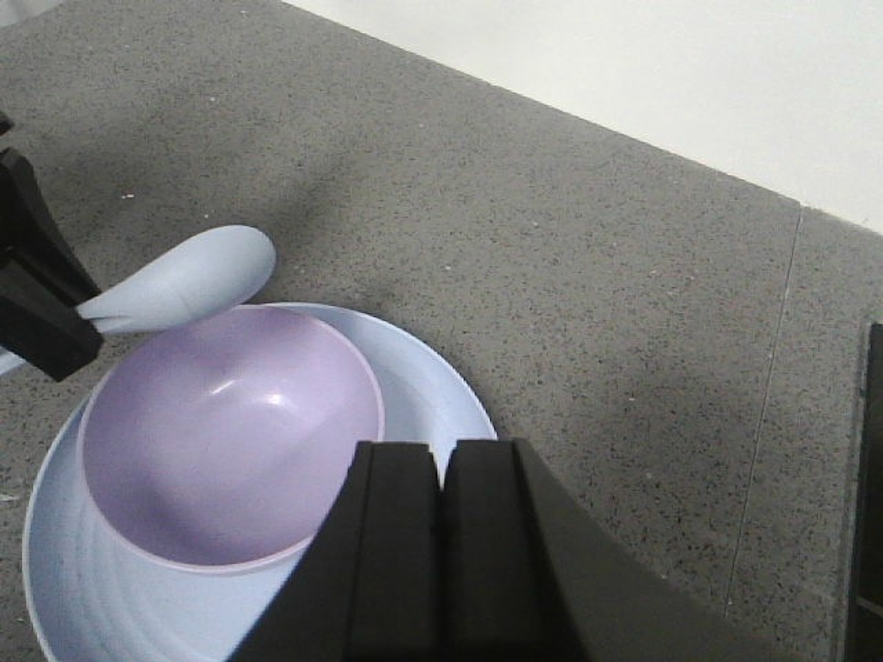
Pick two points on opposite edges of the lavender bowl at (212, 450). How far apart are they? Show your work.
Physical size ≈ 13.1 cm
Opposite edges: (141, 552), (306, 316)
Apparent size = √((306 - 141)² + (552 - 316)²) = 288 px
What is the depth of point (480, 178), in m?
0.533
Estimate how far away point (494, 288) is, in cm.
46.4
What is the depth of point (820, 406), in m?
0.443
